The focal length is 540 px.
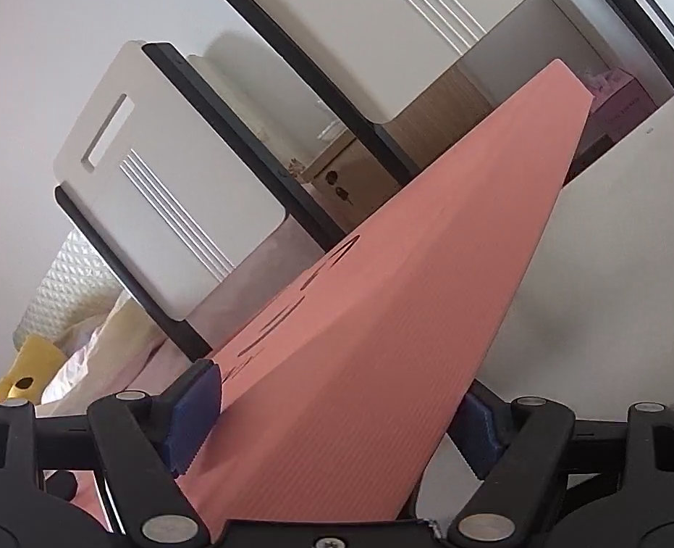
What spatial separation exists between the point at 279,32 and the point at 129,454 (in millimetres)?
573

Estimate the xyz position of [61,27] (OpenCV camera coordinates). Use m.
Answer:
(-0.922, -0.805, 1.496)

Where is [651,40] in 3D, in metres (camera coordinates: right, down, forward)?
(0.314, -0.226, 0.435)

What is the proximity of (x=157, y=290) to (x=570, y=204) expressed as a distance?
1.918ft

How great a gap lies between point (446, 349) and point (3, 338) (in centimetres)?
283.5

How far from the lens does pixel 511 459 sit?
2.97 inches

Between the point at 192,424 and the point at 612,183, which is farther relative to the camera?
the point at 612,183

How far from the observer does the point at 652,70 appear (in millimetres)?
751

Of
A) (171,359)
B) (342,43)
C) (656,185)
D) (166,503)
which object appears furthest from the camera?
(171,359)

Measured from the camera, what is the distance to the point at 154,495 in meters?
0.064

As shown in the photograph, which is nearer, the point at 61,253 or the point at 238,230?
the point at 238,230

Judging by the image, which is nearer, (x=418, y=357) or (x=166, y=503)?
(x=166, y=503)

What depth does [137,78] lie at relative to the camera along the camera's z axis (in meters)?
0.649

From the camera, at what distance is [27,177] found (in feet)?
5.970

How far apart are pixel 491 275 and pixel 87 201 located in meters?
0.770

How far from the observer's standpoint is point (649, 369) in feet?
0.810

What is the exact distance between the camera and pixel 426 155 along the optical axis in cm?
103.9

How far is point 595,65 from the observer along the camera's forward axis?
1.193m

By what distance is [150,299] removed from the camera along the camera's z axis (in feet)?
2.603

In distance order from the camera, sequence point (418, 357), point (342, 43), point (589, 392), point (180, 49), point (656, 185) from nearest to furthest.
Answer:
1. point (418, 357)
2. point (589, 392)
3. point (656, 185)
4. point (342, 43)
5. point (180, 49)

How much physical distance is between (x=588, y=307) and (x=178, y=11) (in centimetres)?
146.1

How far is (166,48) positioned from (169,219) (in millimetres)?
233

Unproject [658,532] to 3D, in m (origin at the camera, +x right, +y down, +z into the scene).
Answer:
(0.039, 0.032, 0.052)
